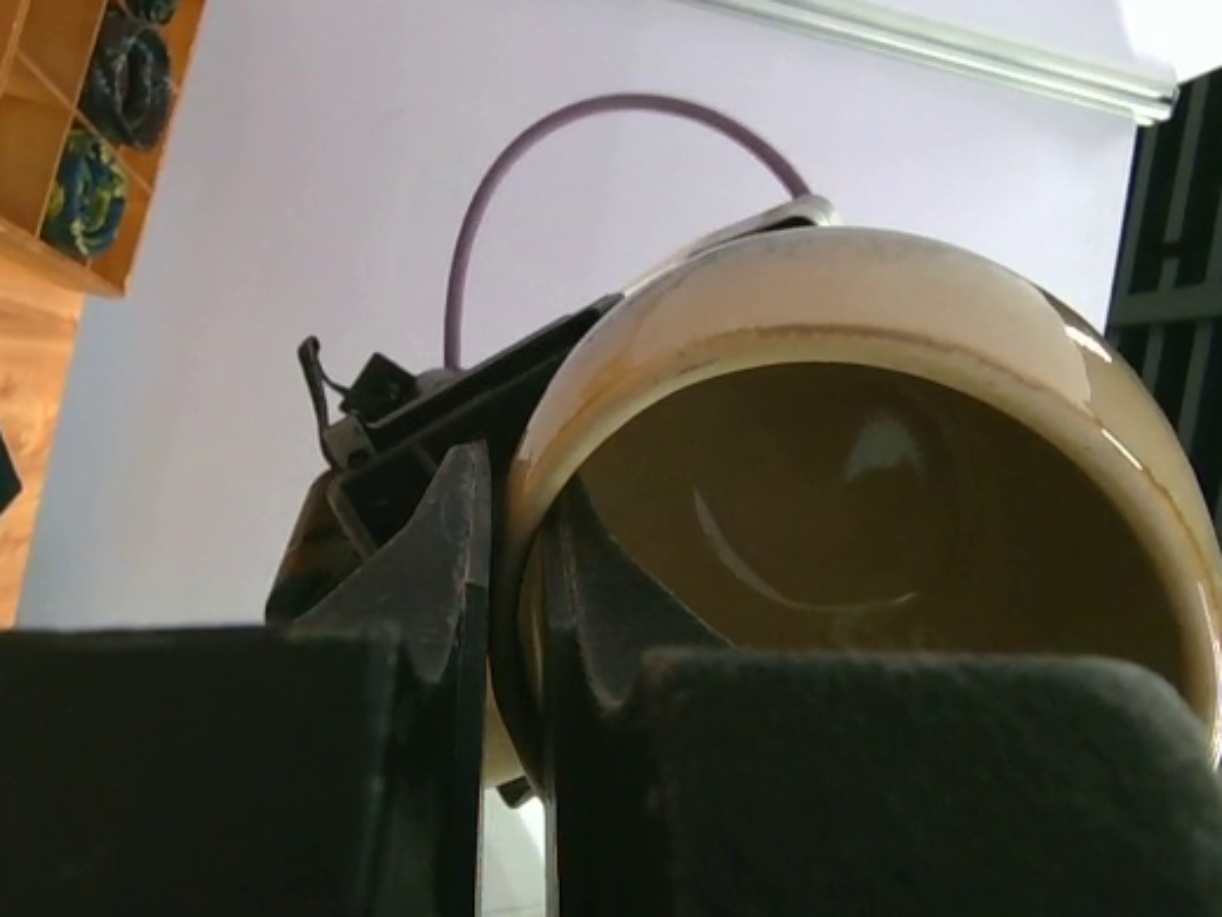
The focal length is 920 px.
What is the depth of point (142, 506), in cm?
82.5
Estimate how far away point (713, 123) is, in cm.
87.0
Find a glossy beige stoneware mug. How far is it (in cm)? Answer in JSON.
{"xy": [851, 436], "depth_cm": 15.5}
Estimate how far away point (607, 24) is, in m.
0.86
